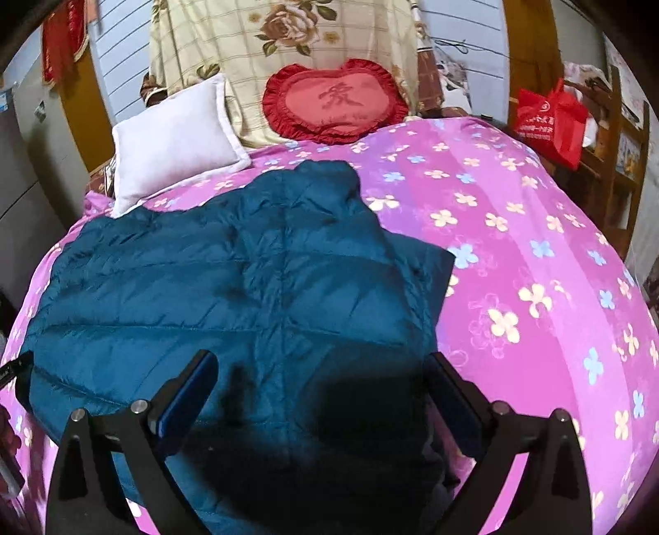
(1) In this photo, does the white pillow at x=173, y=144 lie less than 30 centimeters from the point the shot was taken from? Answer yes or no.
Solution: no
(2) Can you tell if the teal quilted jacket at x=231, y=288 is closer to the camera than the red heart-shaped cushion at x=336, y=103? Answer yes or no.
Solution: yes
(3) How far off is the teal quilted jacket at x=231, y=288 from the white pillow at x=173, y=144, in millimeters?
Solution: Somewhere around 624 millimeters.
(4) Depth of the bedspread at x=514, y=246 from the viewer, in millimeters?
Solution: I'd say 249 millimeters.
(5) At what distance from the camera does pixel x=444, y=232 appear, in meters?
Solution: Close to 0.281 meters.
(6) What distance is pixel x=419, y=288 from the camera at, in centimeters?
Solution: Estimated at 15.8 centimeters.
